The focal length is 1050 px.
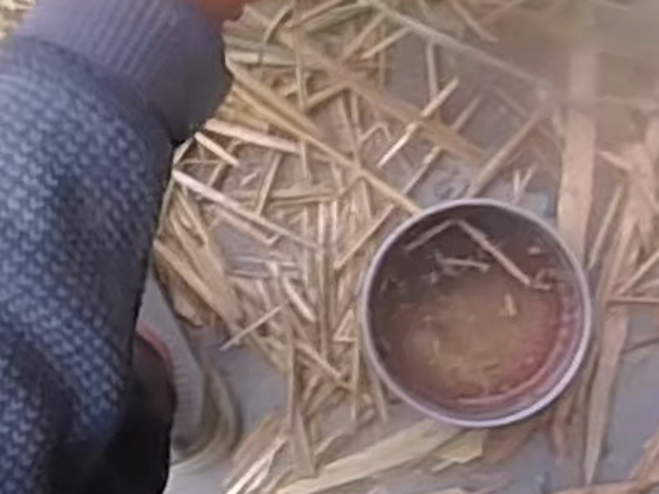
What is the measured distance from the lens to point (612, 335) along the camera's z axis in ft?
2.653

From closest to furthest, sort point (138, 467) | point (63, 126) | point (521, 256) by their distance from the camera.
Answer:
1. point (63, 126)
2. point (138, 467)
3. point (521, 256)

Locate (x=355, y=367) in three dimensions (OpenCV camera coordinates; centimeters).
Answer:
(2.0, 9.5, 82.6)

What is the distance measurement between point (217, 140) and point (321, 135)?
3.27 inches

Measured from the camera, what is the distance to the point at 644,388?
0.811 metres

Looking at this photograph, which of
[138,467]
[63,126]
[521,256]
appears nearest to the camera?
[63,126]

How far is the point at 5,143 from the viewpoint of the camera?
0.308 m

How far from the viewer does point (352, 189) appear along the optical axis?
32.64 inches

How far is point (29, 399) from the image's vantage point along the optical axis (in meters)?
0.313

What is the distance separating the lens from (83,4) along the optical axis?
1.035ft

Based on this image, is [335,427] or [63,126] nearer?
[63,126]

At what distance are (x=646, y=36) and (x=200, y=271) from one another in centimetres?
38.5

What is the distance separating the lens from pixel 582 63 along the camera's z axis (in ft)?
2.558

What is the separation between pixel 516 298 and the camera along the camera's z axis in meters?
0.803

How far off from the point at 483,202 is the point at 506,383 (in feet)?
0.465

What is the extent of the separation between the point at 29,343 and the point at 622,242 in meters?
0.582

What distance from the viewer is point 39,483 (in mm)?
316

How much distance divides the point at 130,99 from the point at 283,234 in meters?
0.522

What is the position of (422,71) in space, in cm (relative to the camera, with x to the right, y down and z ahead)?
(7.3, -13.7, 81.7)

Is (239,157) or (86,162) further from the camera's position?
(239,157)

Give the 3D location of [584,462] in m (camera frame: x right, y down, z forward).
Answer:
(0.195, 0.165, 0.806)

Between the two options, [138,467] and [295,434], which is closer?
[138,467]

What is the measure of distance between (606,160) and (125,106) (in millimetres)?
550
